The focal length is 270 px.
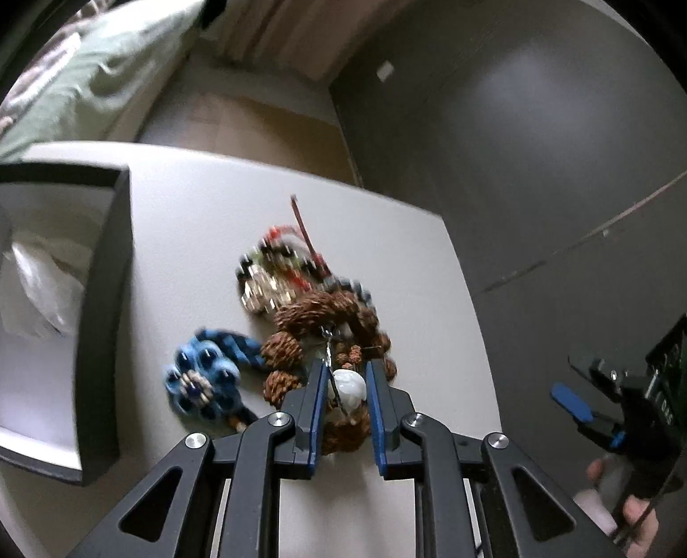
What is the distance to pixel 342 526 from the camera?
0.363 feet

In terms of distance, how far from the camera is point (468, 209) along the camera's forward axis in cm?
64.0

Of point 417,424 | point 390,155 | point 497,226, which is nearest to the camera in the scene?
point 417,424

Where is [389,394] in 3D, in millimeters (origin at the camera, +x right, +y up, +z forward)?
(16, -41, 91)

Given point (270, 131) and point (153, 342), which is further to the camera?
point (270, 131)

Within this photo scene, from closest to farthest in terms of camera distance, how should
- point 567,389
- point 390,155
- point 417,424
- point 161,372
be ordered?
point 417,424
point 161,372
point 567,389
point 390,155

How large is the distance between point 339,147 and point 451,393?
3.637ft

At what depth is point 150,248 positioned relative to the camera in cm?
12.5

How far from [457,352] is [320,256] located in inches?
5.90

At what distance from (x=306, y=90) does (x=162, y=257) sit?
4.710ft

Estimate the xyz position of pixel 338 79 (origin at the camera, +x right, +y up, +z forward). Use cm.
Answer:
(-3.0, 111.5, 122.8)

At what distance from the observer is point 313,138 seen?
3.328ft

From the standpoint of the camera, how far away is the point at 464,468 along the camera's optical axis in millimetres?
57

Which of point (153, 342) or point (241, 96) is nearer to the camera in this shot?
point (153, 342)

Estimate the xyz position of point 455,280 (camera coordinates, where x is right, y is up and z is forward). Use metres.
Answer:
(0.118, -0.001, 0.272)

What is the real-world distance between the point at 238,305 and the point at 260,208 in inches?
2.84

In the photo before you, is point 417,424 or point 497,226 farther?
point 497,226

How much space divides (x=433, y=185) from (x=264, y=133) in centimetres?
62.2

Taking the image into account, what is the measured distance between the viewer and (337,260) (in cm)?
19.7

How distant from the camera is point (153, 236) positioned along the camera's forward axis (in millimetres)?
128

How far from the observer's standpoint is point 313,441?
68mm

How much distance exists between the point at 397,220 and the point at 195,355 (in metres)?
0.214

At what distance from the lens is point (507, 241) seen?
54.9 centimetres
